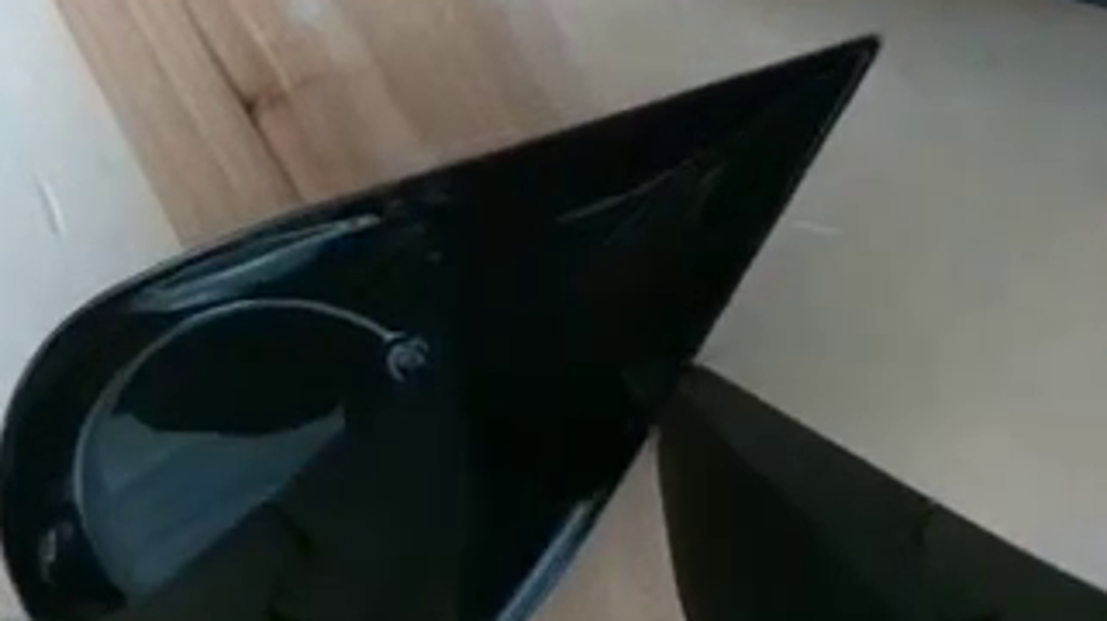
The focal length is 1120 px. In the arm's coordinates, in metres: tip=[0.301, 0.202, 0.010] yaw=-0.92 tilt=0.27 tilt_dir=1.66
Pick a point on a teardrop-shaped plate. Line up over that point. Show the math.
Teardrop-shaped plate: at (512, 284)
Where the gripper would land: (562, 405)
Error right in the picture ~ -0.003 m
Error up in the picture ~ 0.016 m
Picture right, in the arm's axes = (cos(yaw), sin(yaw)) = (cos(-0.92), sin(-0.92)) = (0.606, -0.796)
Picture up, in the arm's axes = (-sin(yaw), cos(yaw)) = (0.796, 0.606)
Move = error right * picture right + error up * picture up = -0.003 * (0.606, -0.796) + 0.016 * (0.796, 0.606) = (0.011, 0.012) m
New position = tip + move = (0.301, 0.202) + (0.011, 0.012) = (0.312, 0.214) m
Distance to move = sqrt(0.011**2 + 0.012**2) = 0.016 m
Lined up before moving (within 0.02 m)? 0.016 < 0.02, so yes
